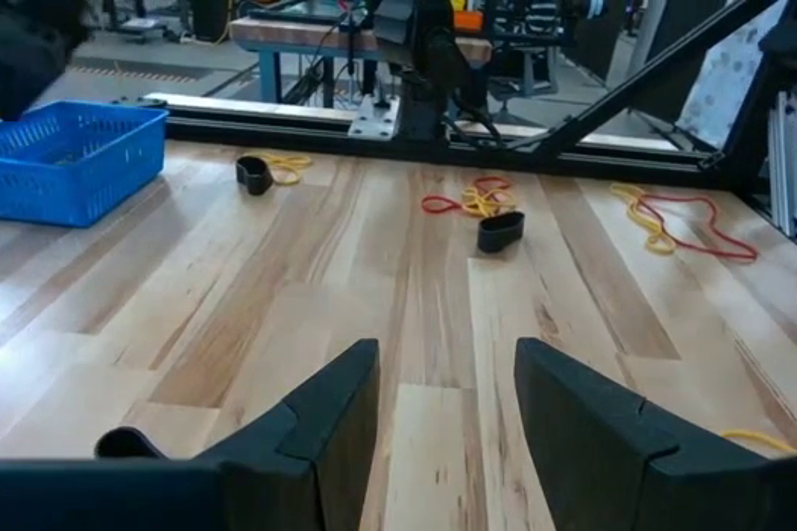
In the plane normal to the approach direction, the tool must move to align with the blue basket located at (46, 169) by 26.7 centimetres to the left and 1.0 centimetres up.
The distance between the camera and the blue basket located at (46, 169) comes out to 34.4 centimetres.
